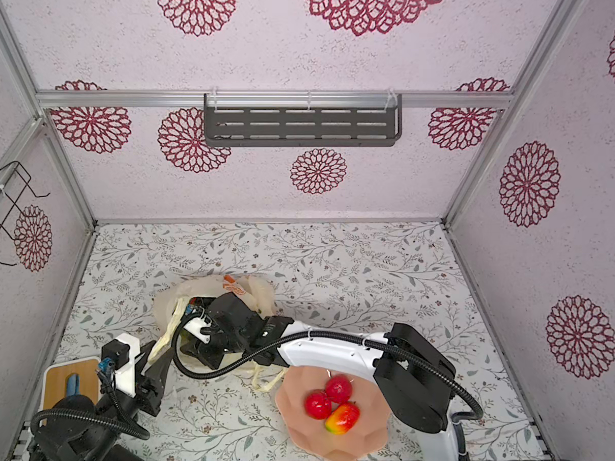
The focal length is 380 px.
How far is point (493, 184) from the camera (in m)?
1.08
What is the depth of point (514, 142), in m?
0.99
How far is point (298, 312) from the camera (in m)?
1.02
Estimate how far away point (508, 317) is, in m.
1.02
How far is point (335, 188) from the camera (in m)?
1.20
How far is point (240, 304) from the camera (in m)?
0.67
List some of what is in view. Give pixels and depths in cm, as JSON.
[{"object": "red yellow mango", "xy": [343, 417], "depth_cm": 80.3}]
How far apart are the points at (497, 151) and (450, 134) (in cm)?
13.7
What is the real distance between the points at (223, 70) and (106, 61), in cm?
27.1
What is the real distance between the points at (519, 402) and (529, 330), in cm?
17.7
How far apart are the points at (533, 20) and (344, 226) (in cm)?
66.0
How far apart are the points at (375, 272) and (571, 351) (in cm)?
46.9
